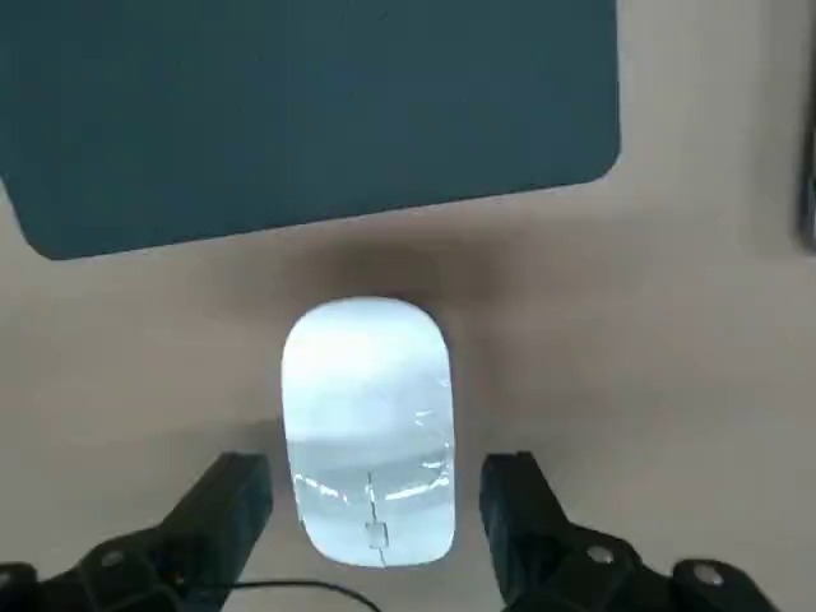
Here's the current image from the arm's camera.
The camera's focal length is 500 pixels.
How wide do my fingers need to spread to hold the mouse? 54 mm
